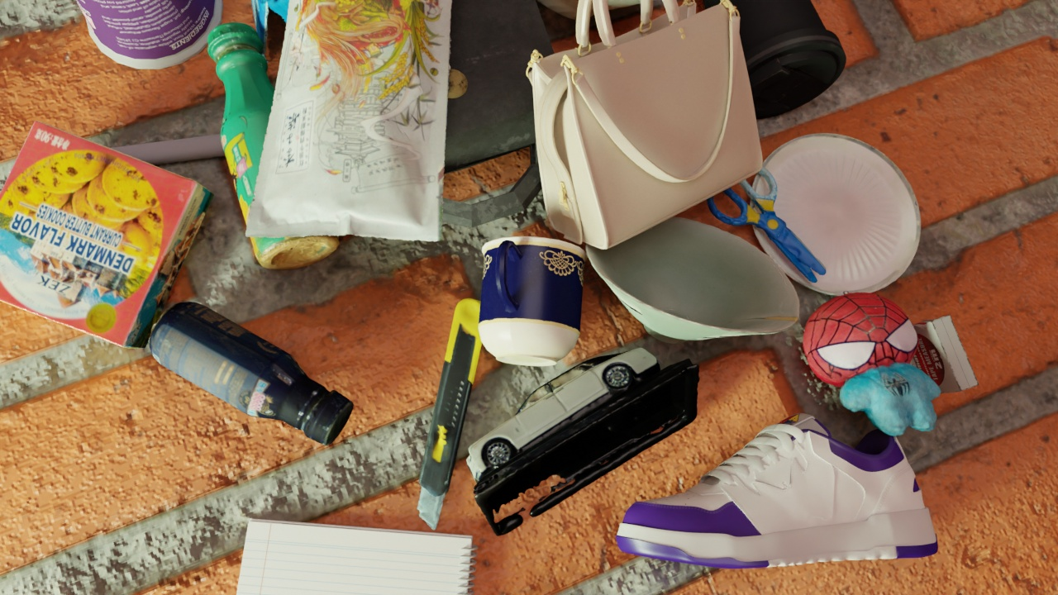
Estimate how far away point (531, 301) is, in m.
0.553
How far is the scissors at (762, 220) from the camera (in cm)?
66.1
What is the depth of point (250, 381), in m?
0.564
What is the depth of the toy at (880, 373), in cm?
61.4
